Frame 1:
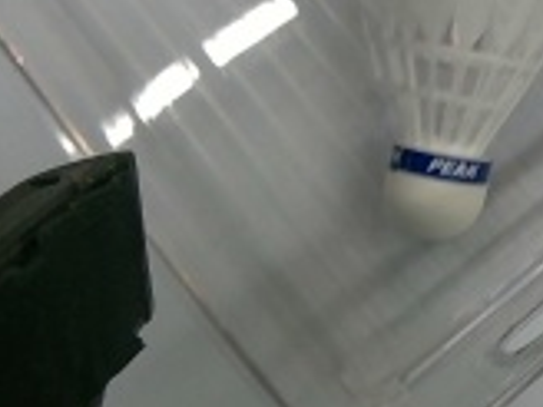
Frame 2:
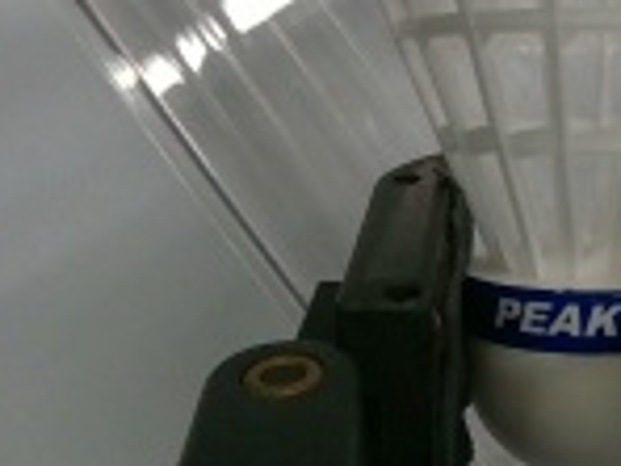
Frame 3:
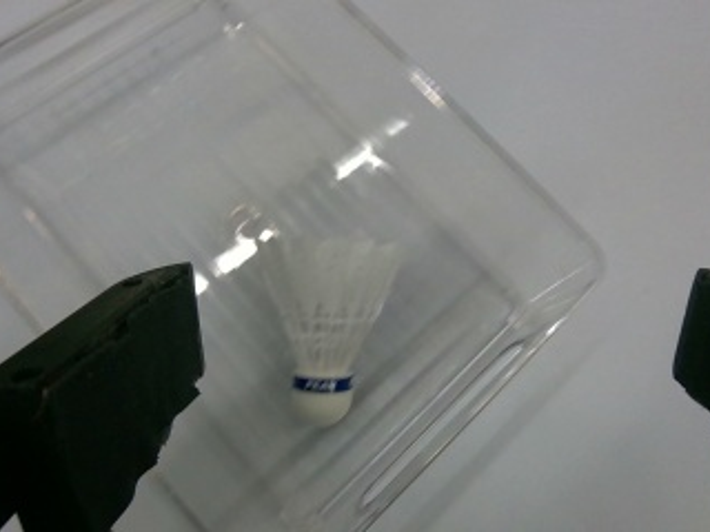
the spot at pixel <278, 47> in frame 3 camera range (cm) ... 27
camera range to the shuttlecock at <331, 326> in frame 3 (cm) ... 21
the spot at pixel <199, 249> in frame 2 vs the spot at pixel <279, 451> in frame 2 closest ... spot at pixel <279, 451> in frame 2
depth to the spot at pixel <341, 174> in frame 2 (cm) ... 18
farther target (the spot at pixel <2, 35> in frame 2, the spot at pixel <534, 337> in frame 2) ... spot at pixel <2, 35> in frame 2
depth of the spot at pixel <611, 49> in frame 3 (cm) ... 28
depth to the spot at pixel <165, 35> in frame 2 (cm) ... 18
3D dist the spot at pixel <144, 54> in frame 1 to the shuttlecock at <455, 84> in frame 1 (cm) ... 9
